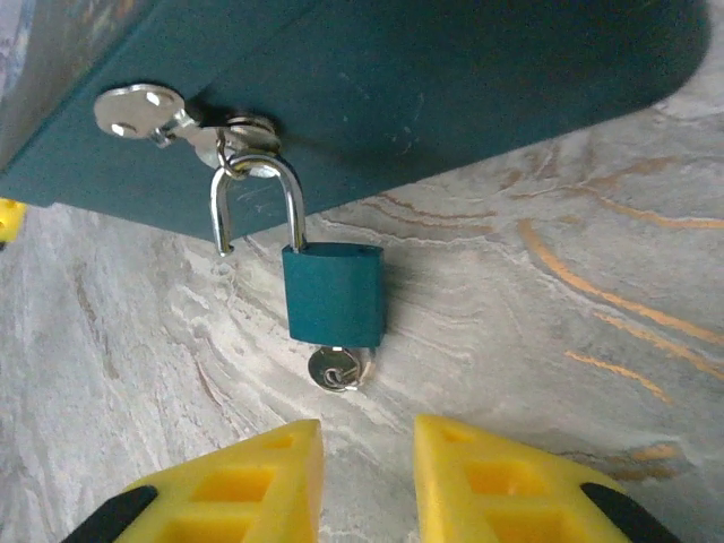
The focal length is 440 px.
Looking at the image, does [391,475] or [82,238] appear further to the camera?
[82,238]

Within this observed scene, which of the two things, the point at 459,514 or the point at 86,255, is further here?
the point at 86,255

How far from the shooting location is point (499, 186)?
0.336 ft

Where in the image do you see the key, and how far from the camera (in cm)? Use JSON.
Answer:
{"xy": [337, 369], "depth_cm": 11.9}

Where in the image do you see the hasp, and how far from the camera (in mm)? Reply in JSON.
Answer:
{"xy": [231, 134], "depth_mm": 90}

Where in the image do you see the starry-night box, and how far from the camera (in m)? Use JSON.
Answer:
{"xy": [451, 79], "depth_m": 0.079}

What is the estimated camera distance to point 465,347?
0.100 meters

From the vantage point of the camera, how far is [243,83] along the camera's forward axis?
8.0 centimetres

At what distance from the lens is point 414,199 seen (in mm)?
118

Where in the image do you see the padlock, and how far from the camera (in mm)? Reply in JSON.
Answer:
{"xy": [330, 296], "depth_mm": 104}

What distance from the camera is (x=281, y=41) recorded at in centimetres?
7.0

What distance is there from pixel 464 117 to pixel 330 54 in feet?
0.103

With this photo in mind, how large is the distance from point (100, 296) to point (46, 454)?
0.347 feet

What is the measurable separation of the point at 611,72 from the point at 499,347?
0.185 feet

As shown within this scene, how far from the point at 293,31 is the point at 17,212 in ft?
0.587

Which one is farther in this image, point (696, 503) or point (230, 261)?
point (230, 261)

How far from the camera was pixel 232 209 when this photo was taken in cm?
14.0

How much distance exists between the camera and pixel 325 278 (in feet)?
0.341

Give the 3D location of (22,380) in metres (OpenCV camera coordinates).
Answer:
(-0.262, 0.083, 0.336)

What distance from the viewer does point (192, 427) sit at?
168mm

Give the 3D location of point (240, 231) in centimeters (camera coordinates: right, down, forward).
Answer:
(-4.5, -1.5, 16.1)
